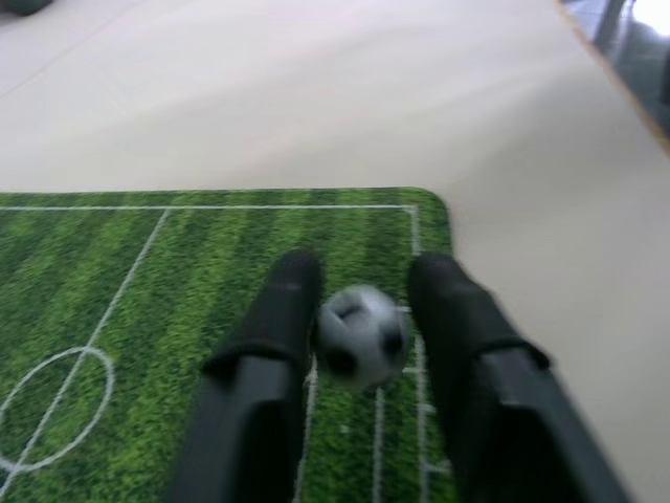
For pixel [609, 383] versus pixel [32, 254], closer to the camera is pixel [609, 383].
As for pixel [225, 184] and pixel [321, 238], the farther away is pixel [225, 184].
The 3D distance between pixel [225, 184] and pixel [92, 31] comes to 35.2 centimetres.
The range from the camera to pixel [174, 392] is 13.6 centimetres.
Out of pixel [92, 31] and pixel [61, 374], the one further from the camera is pixel [92, 31].
